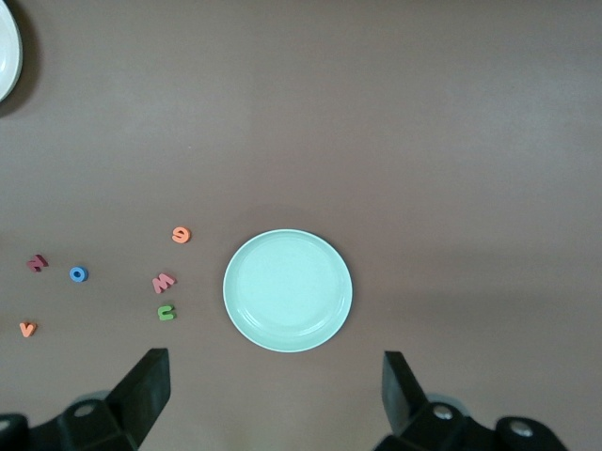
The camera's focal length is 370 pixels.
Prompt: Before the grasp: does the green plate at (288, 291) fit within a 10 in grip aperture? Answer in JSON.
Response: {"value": true}

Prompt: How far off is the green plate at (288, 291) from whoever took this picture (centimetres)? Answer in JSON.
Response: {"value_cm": 57.8}

